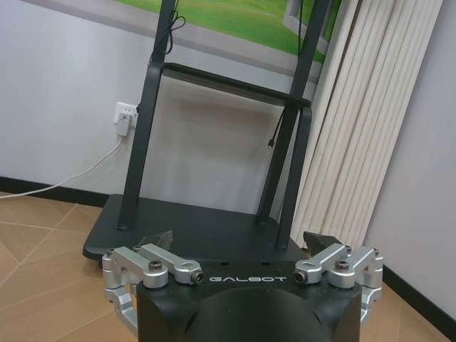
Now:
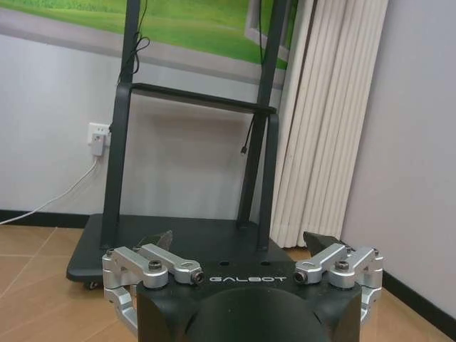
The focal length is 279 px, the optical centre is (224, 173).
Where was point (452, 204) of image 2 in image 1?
out of view
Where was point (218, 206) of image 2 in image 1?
[238, 199]
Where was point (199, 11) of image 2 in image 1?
out of view
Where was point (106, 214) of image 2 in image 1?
[126, 196]
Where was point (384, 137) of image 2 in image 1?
[424, 143]
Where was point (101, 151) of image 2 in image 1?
[126, 131]
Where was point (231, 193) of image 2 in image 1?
[253, 187]
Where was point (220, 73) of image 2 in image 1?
[254, 61]
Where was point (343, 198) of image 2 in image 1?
[371, 203]
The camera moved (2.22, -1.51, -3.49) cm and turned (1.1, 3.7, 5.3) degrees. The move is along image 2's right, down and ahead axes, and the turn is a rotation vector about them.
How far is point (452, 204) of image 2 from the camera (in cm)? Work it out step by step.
In image 1: out of view, so can't triangulate
Depth by eye ≈ 85.9 cm
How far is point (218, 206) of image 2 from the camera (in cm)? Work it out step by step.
In image 1: (238, 199)
Lens distortion: small
Without the rotation = (238, 199) rotated by (-1.1, -3.7, -5.3) degrees = (223, 204)
Disparity in x = 223 − 218 = 5 px, too small to triangulate
Depth by eye ≈ 127.3 cm
